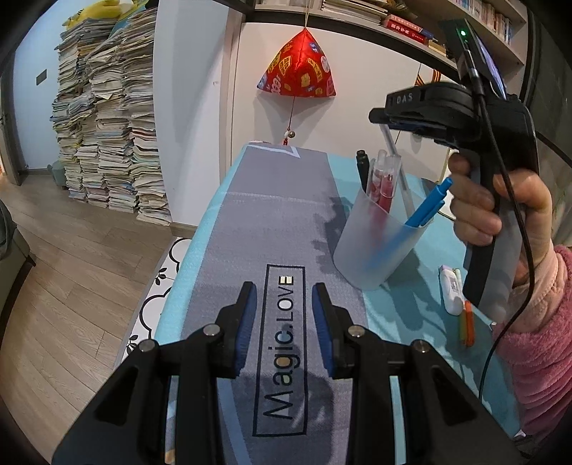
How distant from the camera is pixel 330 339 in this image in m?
0.071

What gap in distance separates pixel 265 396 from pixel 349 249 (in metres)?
0.148

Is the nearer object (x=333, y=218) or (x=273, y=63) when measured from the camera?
(x=333, y=218)

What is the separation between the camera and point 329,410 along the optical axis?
12.3 centimetres

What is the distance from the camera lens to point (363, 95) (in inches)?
19.92

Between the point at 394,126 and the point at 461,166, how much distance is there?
10.9cm

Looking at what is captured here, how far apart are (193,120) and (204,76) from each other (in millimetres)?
139

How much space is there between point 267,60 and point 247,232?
517 millimetres

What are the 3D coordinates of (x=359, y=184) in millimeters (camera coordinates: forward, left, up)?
(370, -128, 87)

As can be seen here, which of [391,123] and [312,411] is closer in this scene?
[312,411]

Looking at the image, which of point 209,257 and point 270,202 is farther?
point 270,202

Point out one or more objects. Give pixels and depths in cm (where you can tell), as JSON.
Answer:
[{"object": "fuzzy pink sleeve", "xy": [529, 322]}, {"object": "table mat", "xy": [279, 200], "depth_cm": 29.7}, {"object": "frosted pen cup", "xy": [375, 250], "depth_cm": 17.8}]

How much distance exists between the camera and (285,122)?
59.3cm

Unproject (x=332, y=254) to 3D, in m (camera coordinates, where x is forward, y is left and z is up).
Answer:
(0.242, -0.050, -0.024)

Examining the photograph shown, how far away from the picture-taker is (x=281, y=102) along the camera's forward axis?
54.9 centimetres

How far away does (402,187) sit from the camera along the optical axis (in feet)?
0.622

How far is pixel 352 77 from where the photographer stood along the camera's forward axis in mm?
473

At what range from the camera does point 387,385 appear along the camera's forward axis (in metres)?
0.047
